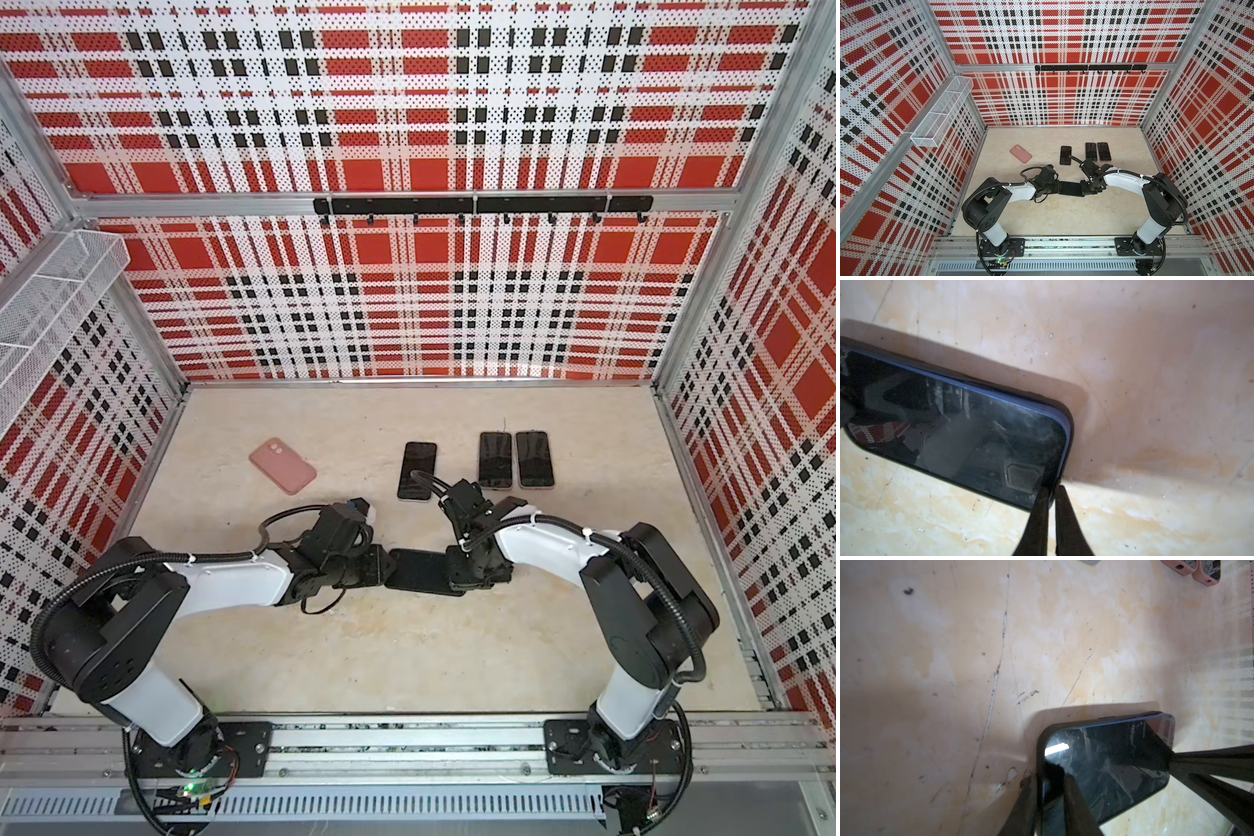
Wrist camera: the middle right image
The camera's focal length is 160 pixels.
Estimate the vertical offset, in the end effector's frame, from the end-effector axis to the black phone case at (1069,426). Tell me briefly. Moving 0.043 m up aligns it.
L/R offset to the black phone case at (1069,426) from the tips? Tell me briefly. 0.010 m right or so.
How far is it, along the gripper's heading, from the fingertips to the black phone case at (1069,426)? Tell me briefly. That'd be 0.007 m.
